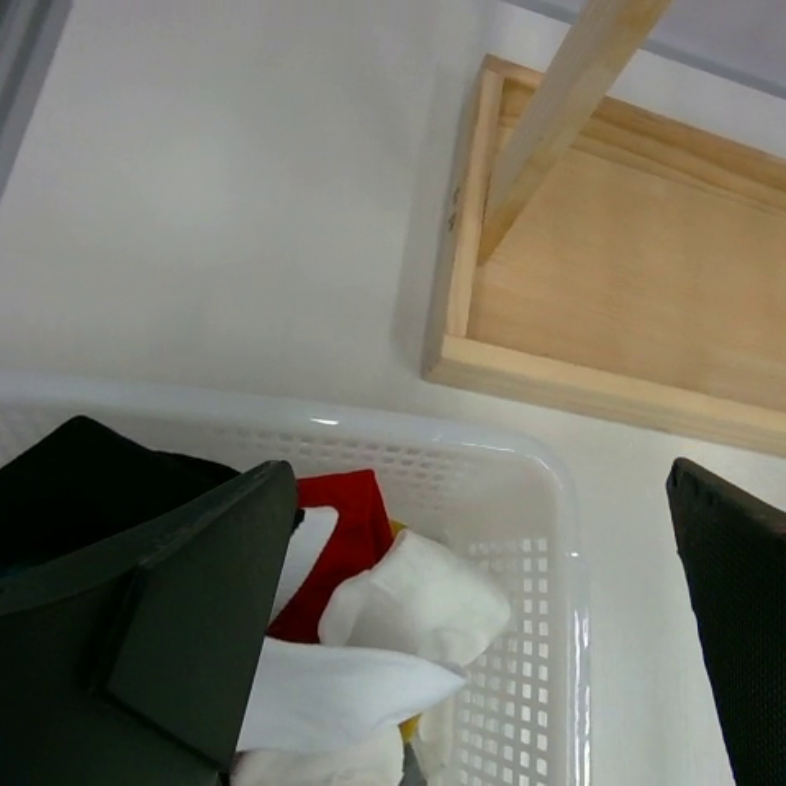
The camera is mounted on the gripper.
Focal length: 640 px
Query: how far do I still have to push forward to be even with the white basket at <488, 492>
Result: About 105 mm, forward only.
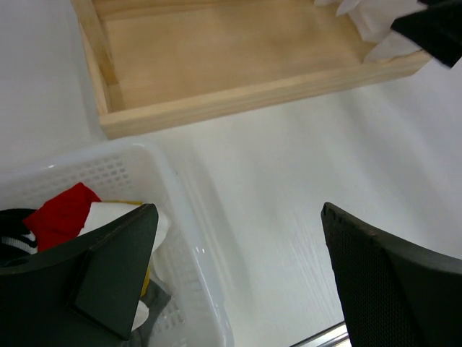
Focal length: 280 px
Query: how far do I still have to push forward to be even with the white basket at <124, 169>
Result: About 143 mm, forward only.
